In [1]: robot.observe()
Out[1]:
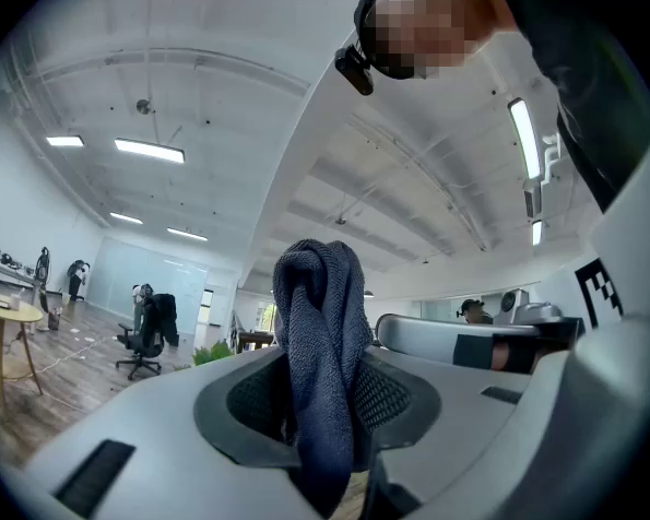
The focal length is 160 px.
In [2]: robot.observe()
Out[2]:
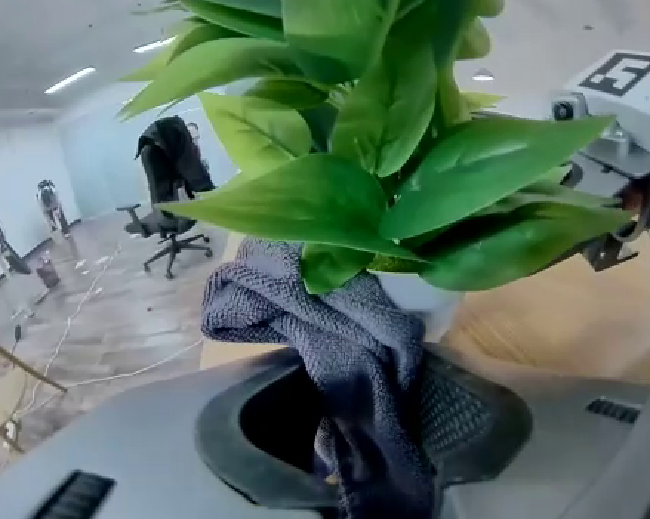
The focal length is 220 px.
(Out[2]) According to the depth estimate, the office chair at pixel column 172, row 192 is 149 centimetres from the camera.
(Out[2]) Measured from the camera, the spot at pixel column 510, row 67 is 313 centimetres away.
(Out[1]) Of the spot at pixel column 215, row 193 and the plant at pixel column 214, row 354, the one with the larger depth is the spot at pixel column 215, row 193.
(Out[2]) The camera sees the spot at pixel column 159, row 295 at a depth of 154 centimetres.
